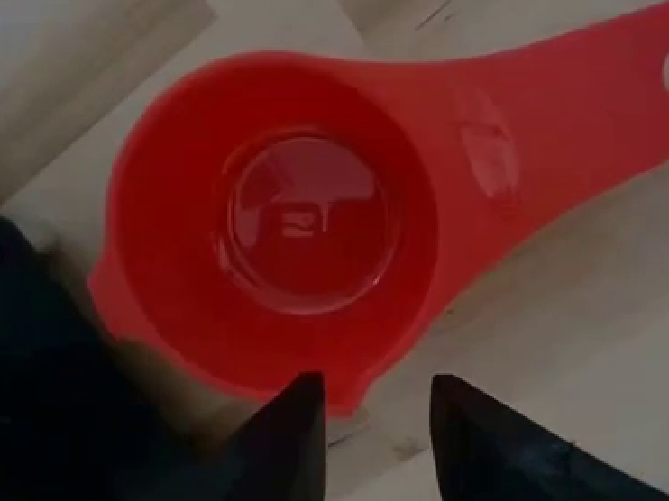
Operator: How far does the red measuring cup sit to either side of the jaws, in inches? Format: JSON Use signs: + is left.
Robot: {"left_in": 0.4}
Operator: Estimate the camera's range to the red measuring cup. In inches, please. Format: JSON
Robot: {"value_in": 6.3}
